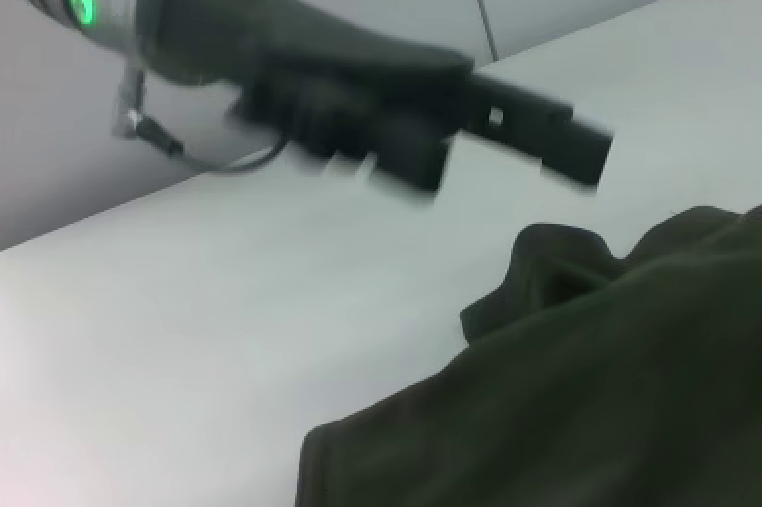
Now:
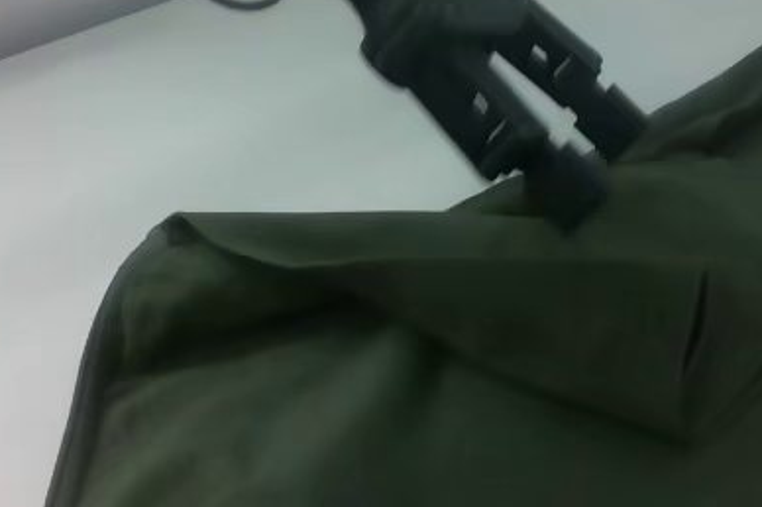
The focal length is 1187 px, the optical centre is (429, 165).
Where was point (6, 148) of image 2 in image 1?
[216, 254]
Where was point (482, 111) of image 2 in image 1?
moved
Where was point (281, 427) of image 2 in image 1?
out of view
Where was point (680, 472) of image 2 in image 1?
out of view
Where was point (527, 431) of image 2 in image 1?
out of view
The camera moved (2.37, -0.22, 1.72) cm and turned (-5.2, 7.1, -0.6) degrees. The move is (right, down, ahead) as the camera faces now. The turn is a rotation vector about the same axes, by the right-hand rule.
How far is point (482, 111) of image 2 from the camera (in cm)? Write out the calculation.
Same point in image 1: it moved, so can't triangulate
Depth ≈ 40.4 cm
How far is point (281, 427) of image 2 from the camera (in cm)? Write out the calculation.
Same point in image 1: out of view, so can't triangulate
Depth ≈ 41.1 cm
